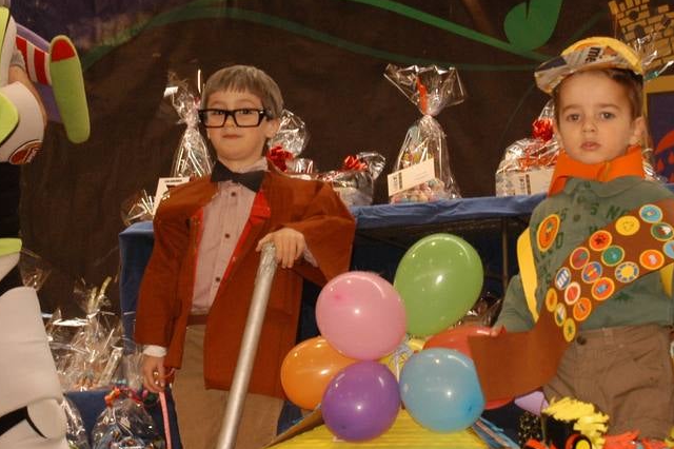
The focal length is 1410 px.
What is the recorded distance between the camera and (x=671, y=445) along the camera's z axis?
2439 millimetres

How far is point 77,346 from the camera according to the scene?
5515 mm

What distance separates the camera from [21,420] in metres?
3.40

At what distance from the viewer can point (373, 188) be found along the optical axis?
546 centimetres

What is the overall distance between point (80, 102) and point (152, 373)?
79cm

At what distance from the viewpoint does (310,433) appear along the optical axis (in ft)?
9.15

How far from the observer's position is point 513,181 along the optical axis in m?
4.66

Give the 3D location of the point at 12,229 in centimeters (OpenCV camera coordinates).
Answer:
(-81, 1, 355)

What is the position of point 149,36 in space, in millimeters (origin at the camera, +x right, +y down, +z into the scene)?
(-837, -837, 6336)

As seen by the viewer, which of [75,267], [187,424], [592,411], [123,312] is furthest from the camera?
[75,267]

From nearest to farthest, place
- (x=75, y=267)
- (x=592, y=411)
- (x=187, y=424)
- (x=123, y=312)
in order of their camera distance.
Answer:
1. (x=592, y=411)
2. (x=187, y=424)
3. (x=123, y=312)
4. (x=75, y=267)

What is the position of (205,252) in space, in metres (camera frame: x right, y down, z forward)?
(-0.31, 0.07, 3.36)

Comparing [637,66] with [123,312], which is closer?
[637,66]

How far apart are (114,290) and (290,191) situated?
3.01 m

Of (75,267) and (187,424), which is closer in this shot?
(187,424)

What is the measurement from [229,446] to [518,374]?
59cm

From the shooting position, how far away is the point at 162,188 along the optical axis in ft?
16.7

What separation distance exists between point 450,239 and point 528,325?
0.81 ft

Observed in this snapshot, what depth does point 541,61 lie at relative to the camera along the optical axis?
5.56m

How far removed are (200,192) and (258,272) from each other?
477 millimetres

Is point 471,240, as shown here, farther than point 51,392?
Yes

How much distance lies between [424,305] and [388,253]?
2413mm

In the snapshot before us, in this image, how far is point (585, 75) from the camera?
8.83 ft
